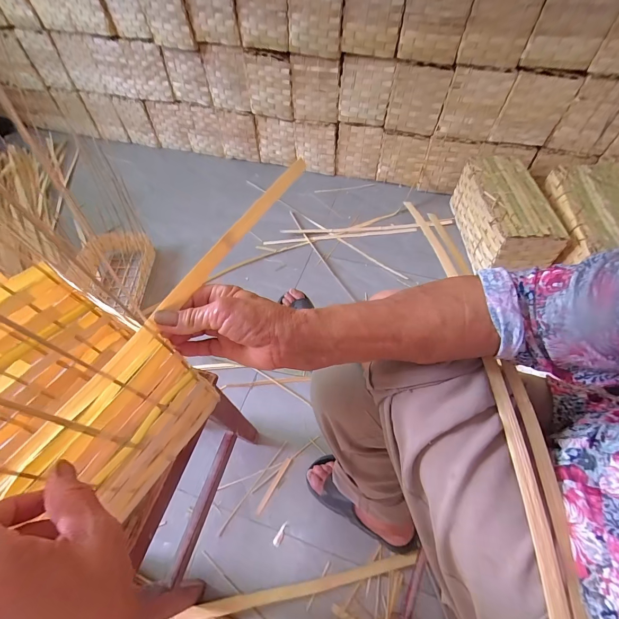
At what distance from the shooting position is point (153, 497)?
36.9cm

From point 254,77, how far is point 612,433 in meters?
1.510

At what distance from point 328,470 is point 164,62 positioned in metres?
1.719

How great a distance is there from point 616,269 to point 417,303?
132 millimetres

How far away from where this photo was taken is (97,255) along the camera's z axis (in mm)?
1042

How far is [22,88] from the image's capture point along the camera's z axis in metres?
1.623

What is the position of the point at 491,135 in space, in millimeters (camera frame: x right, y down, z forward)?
(616, -589, 1039)

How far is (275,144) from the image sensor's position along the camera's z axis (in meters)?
1.414

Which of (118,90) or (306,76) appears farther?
(118,90)

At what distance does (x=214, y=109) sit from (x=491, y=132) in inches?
45.47

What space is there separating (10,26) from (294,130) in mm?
1452

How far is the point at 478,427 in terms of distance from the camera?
0.271 metres

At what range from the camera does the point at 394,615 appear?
561 millimetres

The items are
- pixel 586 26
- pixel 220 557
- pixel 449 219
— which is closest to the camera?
pixel 220 557

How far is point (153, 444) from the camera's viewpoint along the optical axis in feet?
1.089

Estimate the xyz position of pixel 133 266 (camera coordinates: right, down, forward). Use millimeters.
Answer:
(-631, -155, 1096)

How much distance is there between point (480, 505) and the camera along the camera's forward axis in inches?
9.72

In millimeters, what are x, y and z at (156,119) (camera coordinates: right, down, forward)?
(-771, -955, 1539)

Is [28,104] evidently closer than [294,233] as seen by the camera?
No

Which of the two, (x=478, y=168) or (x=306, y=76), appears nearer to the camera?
(x=478, y=168)

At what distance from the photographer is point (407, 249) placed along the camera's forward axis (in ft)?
3.599

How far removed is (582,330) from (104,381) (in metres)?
0.363

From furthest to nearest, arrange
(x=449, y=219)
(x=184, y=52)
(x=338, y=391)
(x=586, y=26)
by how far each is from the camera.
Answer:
(x=184, y=52) > (x=449, y=219) > (x=586, y=26) > (x=338, y=391)
